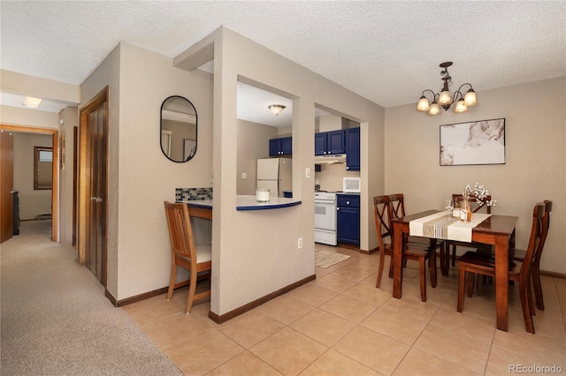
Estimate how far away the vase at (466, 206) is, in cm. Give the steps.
Edge pixels: (466, 194), (465, 221)
Physical size ≈ 26.7 cm
Apparent size = √((466 - 465)² + (221 - 194)²) = 27 px
Focal length ≈ 280 px
Distance = focal length × physical size / apparent size = 280 × 26.7 / 27 = 276.9 cm
